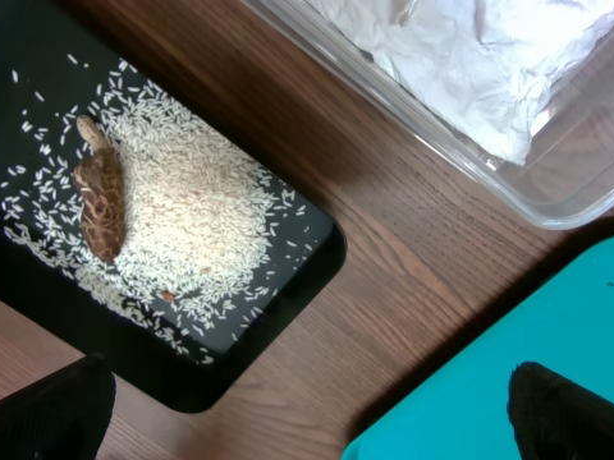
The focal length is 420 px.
Prompt: How should the jaws travel relative to themselves to get to the black tray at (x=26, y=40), in inches? Roughly is fine.
Response: left 7 inches, up 3 inches, forward 8 inches

